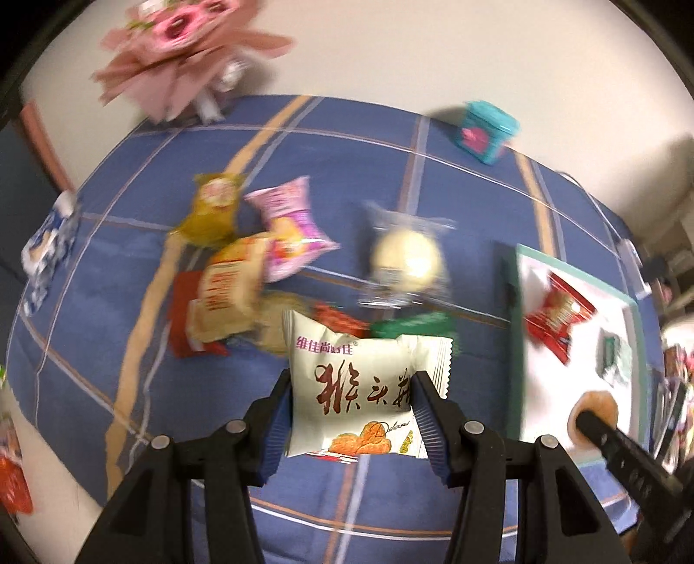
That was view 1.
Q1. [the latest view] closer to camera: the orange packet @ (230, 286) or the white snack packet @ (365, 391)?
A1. The white snack packet.

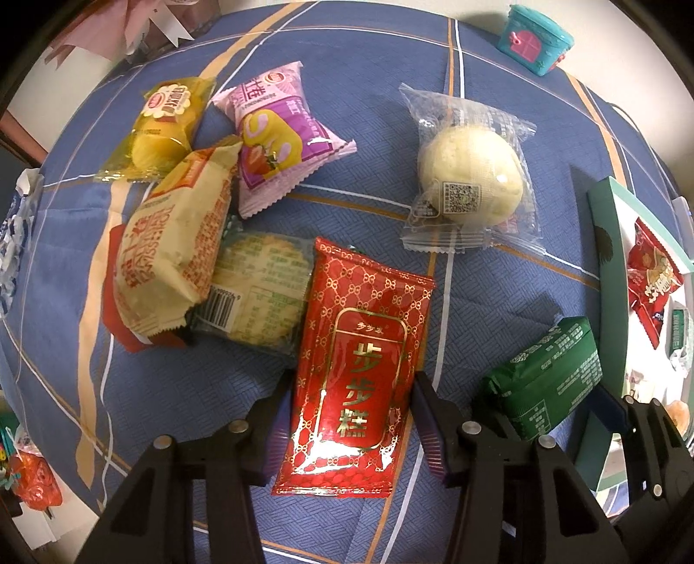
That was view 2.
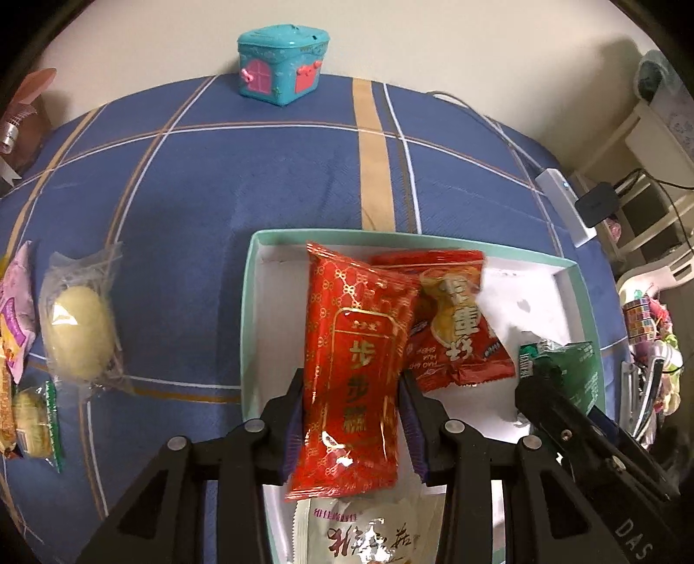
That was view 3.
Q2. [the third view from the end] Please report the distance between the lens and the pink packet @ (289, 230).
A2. 22 cm.

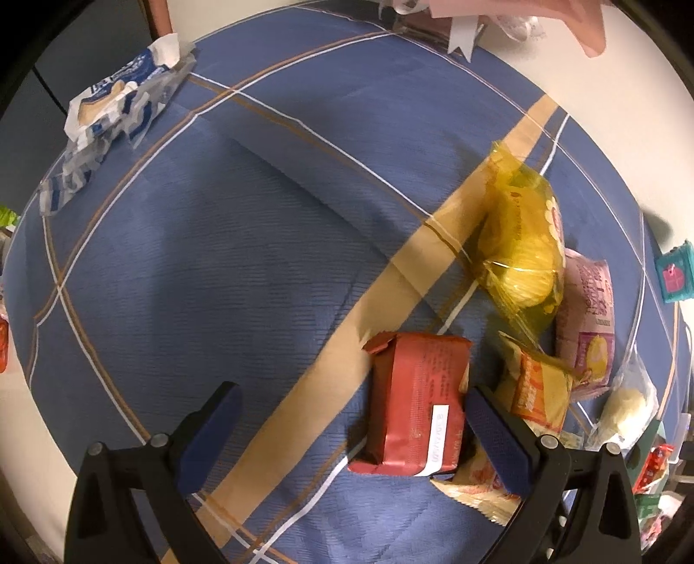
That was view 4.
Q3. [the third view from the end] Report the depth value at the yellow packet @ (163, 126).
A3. 12 cm.

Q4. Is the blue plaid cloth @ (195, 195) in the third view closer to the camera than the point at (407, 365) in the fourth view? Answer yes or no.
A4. No.

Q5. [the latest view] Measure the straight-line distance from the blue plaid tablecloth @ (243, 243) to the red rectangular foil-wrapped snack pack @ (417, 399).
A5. 12 cm.

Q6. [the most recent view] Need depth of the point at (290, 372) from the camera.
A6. 12 cm.

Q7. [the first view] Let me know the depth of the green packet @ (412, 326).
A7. 20 cm.

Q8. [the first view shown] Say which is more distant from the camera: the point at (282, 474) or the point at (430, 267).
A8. The point at (430, 267).

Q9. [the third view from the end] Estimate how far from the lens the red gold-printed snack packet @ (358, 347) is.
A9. 11 cm.

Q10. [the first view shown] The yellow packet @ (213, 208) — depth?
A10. 21 cm.

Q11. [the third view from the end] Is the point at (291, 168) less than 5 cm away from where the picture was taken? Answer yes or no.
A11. No.

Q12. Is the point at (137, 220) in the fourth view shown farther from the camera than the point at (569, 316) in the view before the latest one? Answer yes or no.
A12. No.

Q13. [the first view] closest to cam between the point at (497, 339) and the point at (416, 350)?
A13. The point at (416, 350).

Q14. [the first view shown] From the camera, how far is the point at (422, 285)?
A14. 23 cm.

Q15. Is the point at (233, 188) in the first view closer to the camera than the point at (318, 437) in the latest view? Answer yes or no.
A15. No.

